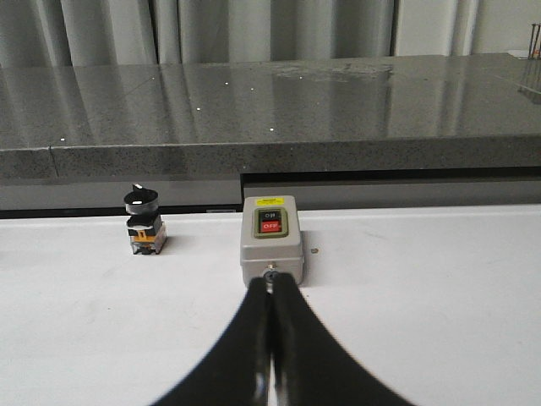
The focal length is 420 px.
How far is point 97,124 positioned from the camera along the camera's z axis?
581 millimetres

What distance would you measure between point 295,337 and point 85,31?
3.809 ft

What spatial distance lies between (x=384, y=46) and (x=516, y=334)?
0.88 metres

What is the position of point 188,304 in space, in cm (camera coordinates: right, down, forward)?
(-7.3, 10.2, 38.5)

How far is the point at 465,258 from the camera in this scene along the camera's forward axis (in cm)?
43.5

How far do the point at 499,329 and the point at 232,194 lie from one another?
1.061ft

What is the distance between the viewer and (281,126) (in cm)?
55.0

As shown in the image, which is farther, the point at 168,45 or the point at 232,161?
the point at 168,45

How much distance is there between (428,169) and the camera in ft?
1.70

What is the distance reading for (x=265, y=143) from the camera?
49.0 centimetres

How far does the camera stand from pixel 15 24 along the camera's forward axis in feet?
3.50

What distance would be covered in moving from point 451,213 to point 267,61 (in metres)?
0.71

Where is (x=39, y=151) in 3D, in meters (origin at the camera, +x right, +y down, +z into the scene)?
(-0.270, -0.049, 0.496)

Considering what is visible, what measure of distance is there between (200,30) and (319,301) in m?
0.87

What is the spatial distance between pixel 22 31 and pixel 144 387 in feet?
3.59

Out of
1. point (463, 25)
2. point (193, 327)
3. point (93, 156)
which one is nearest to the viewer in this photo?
point (193, 327)

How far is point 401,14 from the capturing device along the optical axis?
1026 millimetres

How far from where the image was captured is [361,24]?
1.07m

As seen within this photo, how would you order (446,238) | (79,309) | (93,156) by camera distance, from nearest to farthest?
1. (79,309)
2. (446,238)
3. (93,156)

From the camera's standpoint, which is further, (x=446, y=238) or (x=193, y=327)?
(x=446, y=238)

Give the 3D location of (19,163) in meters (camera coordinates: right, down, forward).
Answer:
(-0.297, -0.035, 0.503)

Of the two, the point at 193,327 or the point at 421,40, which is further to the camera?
the point at 421,40

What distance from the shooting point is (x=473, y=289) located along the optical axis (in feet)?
1.28
